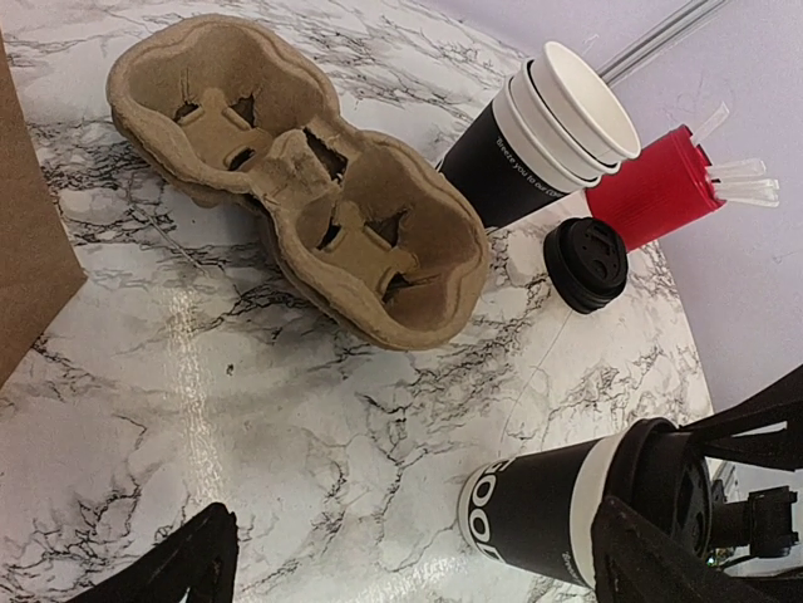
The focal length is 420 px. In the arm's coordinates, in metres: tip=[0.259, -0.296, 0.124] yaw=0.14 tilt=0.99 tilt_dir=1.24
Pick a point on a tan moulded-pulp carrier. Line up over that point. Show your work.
Tan moulded-pulp carrier: at (301, 189)
Spot straight below the gripper: (275, 503)
Error right in the picture ≈ -0.018 m (measured parallel to the ground, though from here the point appears right of the landing spot)
Error up in the picture ≈ 0.135 m
Picture right, in the arm's axes = (cos(yaw), sin(yaw)) = (cos(0.14), sin(0.14)) = (0.990, 0.140)
Picture up, in the arm's axes = (-sin(yaw), cos(yaw)) = (-0.140, 0.990)
Move = error right × picture right + error up × picture up = -0.018 × (0.990, 0.140) + 0.135 × (-0.140, 0.990) = (-0.037, 0.131) m
Target = tip + move = (0.259, -0.296) + (-0.037, 0.131) = (0.222, -0.165) m
Length of the move = √((-0.037)² + 0.131²) = 0.136 m
Lined up before moving (within 0.02 m)? 0.136 ≥ 0.02, so no
